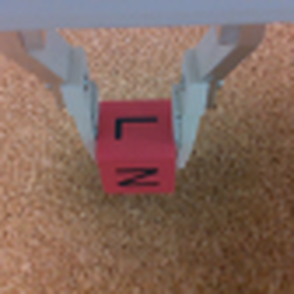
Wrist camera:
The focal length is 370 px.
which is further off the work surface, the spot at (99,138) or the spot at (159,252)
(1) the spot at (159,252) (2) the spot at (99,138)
2
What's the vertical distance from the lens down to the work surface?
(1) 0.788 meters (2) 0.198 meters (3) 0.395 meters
2
